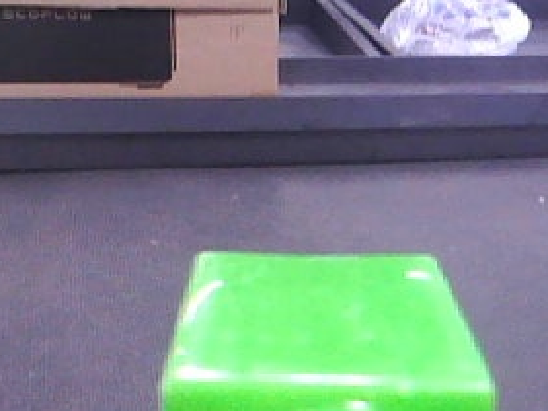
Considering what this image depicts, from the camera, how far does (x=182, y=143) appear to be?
3.133ft

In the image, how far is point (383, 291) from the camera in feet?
0.378

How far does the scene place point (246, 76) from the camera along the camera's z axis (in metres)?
0.969

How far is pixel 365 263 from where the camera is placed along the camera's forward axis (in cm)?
12.5

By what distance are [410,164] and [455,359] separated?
3.015ft

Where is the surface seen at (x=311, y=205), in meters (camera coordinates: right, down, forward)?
(0.034, 0.000, 0.902)

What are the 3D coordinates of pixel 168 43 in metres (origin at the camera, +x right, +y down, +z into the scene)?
(-0.102, -0.156, 0.940)

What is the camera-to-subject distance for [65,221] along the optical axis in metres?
0.847

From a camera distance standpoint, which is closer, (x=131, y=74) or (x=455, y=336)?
(x=455, y=336)

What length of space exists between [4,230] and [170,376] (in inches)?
30.03

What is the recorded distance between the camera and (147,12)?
0.926 metres

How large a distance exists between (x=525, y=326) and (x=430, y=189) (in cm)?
25.5

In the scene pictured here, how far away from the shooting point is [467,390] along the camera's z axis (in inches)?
3.70

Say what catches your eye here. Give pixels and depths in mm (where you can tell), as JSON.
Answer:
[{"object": "green block", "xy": [326, 353], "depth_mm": 99}, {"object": "crumpled clear bag", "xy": [449, 18]}]

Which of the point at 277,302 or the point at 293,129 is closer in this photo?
the point at 277,302

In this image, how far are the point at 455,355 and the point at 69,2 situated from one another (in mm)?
854

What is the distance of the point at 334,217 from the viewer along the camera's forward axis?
0.882 meters
